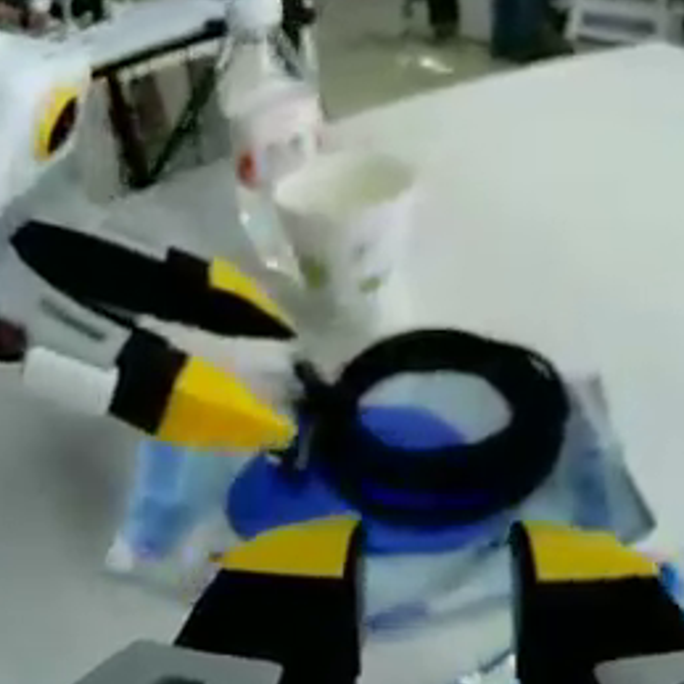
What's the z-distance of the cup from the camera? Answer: About 0.258 m.
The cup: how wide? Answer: 0.060 m or so.
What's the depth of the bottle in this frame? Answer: It's about 0.297 m away.
